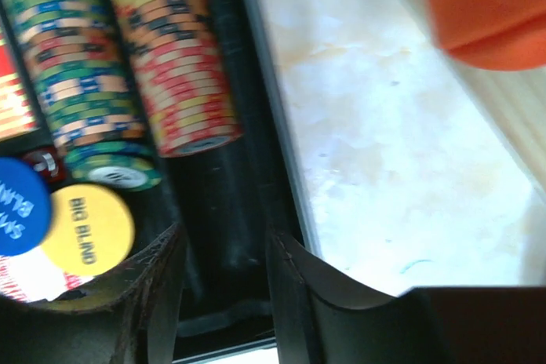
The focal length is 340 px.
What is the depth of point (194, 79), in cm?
14.0
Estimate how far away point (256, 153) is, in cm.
15.5
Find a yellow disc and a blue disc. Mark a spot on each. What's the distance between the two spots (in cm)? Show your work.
Yellow disc: pixel (87, 243), depth ≈ 17.0 cm
Blue disc: pixel (4, 199), depth ≈ 16.3 cm
Offset in the image plane ≈ 4.4 cm
Depth offset = 17.0 − 16.3 = 0.7 cm
Distance = √(offset in the image plane² + depth offset²) = √(4.4² + 0.7²) = 4.5 cm
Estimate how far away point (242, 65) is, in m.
0.147
